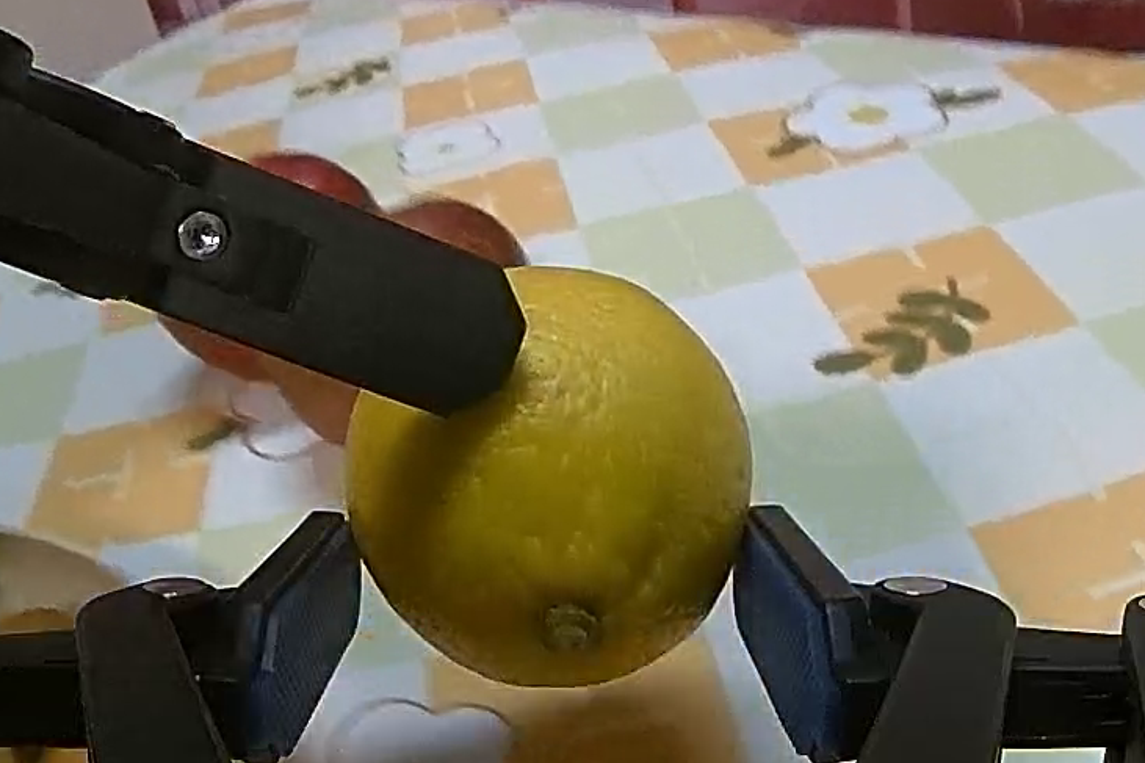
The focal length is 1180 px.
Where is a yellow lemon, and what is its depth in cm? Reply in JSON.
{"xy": [552, 536], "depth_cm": 12.5}
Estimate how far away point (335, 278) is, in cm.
12.3
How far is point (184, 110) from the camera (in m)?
0.561
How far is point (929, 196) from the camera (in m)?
0.337
